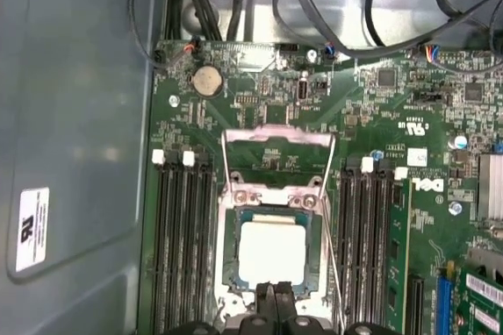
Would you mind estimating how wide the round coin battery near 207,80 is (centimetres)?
1.9
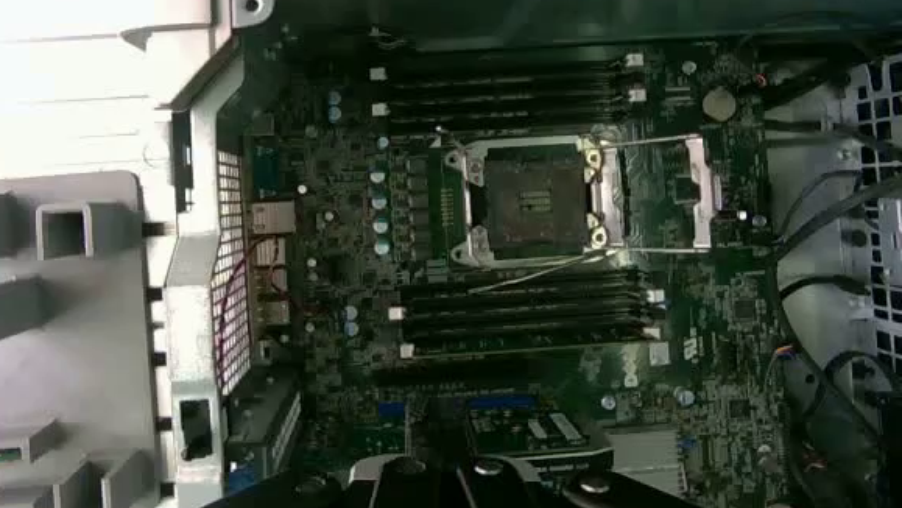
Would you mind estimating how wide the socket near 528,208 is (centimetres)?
5.6
